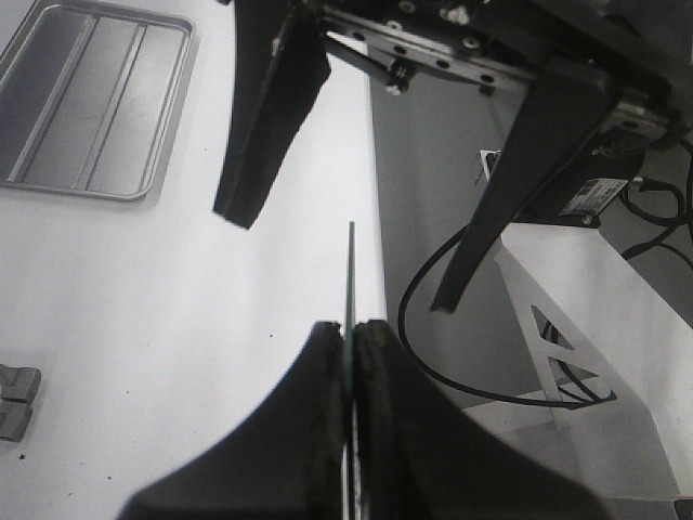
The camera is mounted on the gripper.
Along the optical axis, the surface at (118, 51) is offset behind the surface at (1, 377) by 7 inches.
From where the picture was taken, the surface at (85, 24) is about 20 inches away.
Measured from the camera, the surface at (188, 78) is 20 inches away.
